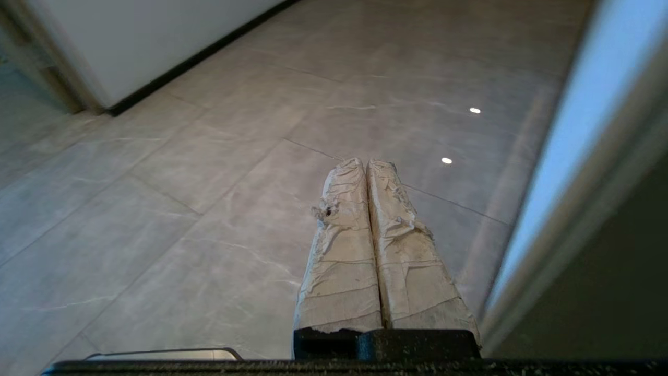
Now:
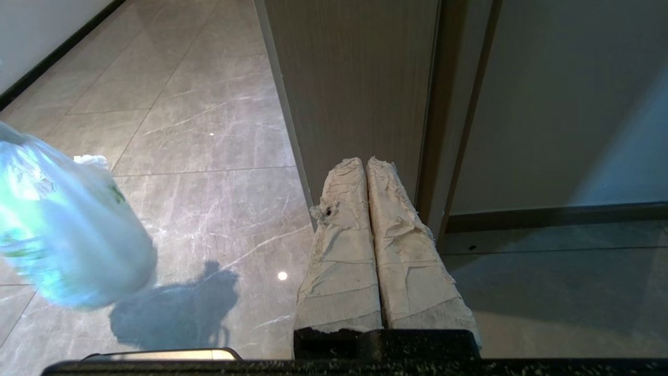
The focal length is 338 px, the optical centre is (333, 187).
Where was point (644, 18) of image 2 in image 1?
out of view
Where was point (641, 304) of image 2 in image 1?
out of view
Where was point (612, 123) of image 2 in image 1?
out of view
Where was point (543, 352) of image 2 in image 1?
out of view
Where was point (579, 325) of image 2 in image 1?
out of view
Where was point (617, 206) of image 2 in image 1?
out of view
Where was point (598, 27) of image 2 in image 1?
out of view
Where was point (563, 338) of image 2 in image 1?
out of view
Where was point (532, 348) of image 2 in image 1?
out of view
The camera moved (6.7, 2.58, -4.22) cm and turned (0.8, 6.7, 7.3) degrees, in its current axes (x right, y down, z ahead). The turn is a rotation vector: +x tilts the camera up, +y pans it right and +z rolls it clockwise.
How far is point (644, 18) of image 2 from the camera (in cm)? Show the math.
In image 1: out of view, so can't triangulate
Depth by eye: about 52.4 cm
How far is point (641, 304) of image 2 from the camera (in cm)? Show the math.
In image 1: out of view, so can't triangulate
Depth by eye: about 79.6 cm
